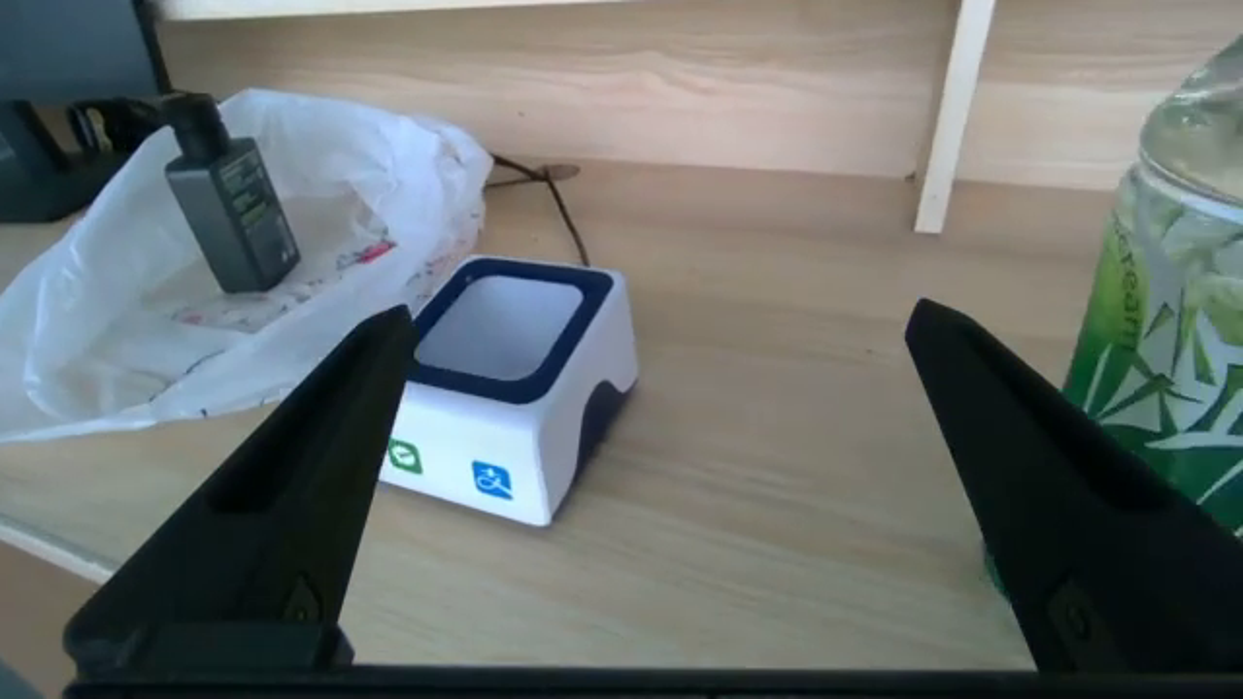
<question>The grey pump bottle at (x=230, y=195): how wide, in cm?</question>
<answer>6.2 centimeters.</answer>
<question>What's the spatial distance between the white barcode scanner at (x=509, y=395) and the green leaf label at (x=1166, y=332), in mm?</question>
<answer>209 millimeters.</answer>
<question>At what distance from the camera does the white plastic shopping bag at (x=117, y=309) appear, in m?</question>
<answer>0.428 meters.</answer>
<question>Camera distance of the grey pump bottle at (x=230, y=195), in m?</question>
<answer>0.447 meters.</answer>
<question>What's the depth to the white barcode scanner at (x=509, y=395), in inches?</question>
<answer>10.5 inches.</answer>
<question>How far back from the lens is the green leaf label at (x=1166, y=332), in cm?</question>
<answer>14.9 centimeters.</answer>
